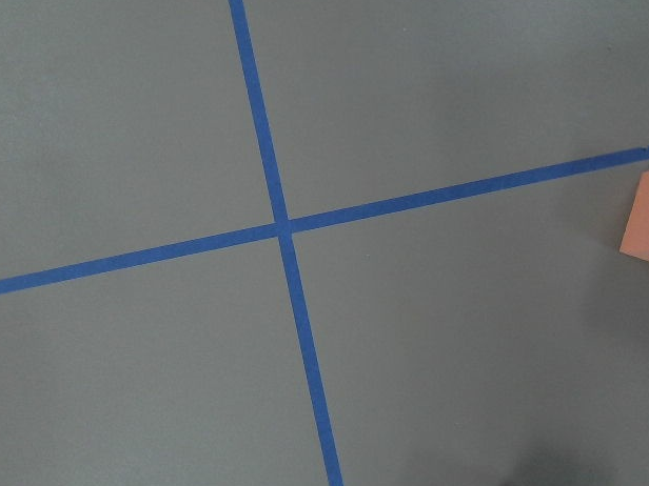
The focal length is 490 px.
<question>Depth reading at the orange block near [648, 216], in meters?</question>
<answer>0.329</answer>
<question>Looking at this photo, what's the depth of the spot at [345, 80], in meters?</question>
<answer>0.353</answer>
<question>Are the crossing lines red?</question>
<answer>No, they're blue</answer>
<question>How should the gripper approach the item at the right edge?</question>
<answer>Move right to centre it first</answer>
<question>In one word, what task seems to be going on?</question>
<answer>Sorting</answer>
<question>What's the distance from my viewpoint to the spot at [437, 335], in meters?</question>
<answer>0.350</answer>
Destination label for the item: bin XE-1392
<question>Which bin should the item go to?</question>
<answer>XE-1392</answer>
